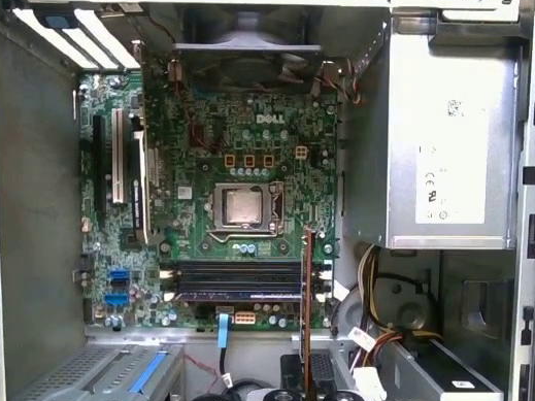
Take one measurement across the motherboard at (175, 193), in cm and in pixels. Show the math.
Actual size ≈ 24.3 cm
Opposite edges: (82, 193), (335, 194)
Apparent size = √((335 − 82)² + (194 − 193)²) = 253 px
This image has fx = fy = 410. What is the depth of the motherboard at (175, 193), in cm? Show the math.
Distance from the camera = focal length × actual size / apparent size = 410 × 24.3 / 253 = 39.4 cm
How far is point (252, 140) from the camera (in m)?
0.387
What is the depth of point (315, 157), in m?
0.387
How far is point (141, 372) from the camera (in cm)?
33.7
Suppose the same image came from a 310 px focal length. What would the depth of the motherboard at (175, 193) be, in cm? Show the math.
Distance from the camera = focal length × actual size / apparent size = 310 × 24.3 / 253 = 29.8 cm
